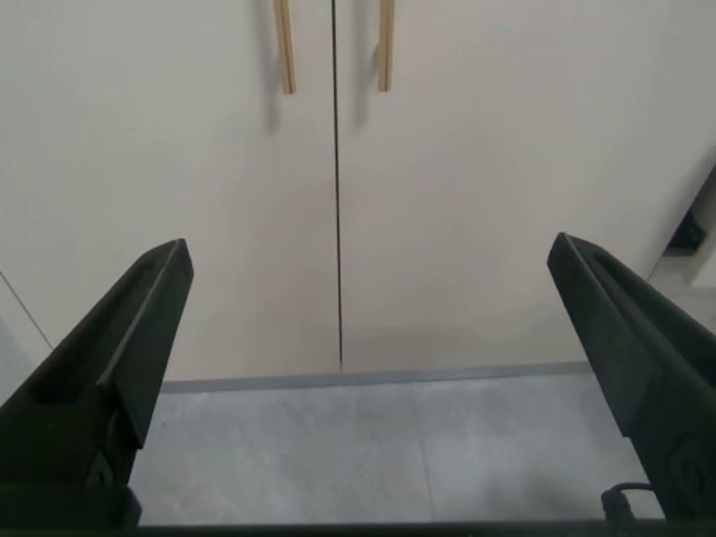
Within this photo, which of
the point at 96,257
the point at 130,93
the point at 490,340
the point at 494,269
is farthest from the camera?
the point at 490,340

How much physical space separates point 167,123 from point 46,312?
311mm

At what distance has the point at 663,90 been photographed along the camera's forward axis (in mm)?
461

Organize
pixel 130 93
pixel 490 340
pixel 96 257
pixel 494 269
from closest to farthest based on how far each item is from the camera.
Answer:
1. pixel 130 93
2. pixel 96 257
3. pixel 494 269
4. pixel 490 340

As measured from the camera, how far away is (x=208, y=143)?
0.448 meters

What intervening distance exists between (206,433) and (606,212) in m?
0.641

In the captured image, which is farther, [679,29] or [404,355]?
[404,355]

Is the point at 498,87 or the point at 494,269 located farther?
the point at 494,269

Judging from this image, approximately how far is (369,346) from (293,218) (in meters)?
0.248

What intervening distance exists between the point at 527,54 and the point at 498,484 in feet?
1.907

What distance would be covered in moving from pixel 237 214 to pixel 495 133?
0.270 meters

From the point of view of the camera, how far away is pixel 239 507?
67.2 centimetres

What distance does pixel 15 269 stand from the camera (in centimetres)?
52.1

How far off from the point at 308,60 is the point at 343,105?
0.051m

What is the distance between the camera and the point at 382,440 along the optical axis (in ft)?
2.496

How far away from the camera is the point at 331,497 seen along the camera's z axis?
2.271 feet

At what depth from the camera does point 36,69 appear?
0.385 metres

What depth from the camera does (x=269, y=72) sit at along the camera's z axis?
16.10 inches

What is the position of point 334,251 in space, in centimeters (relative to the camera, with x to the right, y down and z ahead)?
(-2.7, -2.0, 55.8)

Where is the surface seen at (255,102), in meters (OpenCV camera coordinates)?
(-0.090, -0.147, 0.426)

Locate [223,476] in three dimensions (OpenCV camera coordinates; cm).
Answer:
(-20.0, 30.7, 70.4)

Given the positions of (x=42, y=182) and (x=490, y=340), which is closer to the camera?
(x=42, y=182)

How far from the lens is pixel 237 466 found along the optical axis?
28.25 inches
